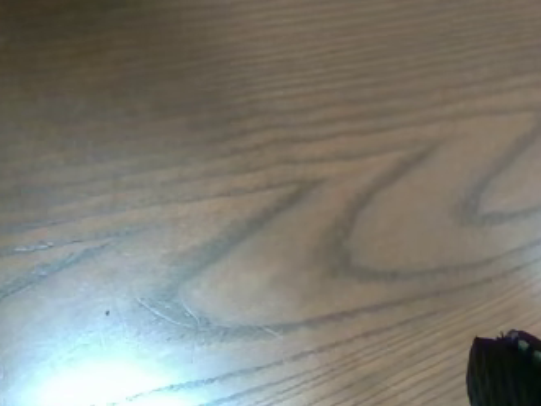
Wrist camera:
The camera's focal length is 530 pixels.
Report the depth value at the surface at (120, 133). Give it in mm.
Estimated at 242 millimeters.

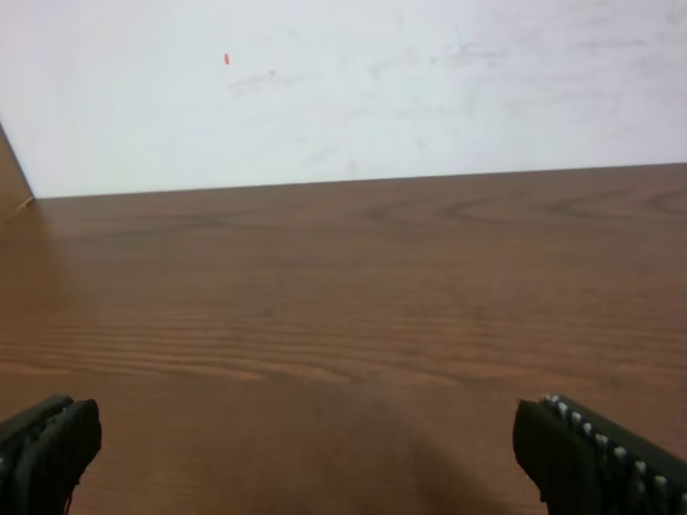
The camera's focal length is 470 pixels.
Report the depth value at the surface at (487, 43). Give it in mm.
Estimated at 527 millimeters.

